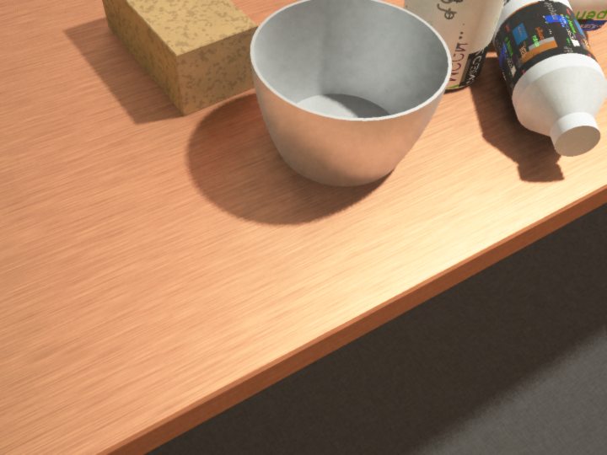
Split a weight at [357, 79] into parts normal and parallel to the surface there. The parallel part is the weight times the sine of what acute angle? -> 72°
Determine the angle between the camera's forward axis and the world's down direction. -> 38°
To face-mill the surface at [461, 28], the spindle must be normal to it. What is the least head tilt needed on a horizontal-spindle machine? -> 0°
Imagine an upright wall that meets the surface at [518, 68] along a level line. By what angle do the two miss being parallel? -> 18°
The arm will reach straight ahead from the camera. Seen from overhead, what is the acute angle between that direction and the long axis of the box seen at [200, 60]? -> 39°
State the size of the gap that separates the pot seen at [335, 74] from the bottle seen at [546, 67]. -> 2.7 inches
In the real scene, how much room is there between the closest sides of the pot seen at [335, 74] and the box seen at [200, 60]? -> 0.9 inches
